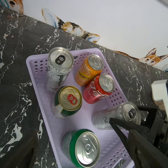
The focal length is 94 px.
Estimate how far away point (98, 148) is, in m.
0.193
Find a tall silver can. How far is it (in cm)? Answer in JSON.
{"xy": [107, 118], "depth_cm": 25.3}
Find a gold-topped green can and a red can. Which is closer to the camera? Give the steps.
Gold-topped green can: pixel (67, 100), depth ≈ 20.5 cm
Red can: pixel (98, 90), depth ≈ 26.2 cm
Comparison: 20.5 < 26.2
Closer: gold-topped green can
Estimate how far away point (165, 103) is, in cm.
15.5
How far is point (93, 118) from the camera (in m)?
0.322
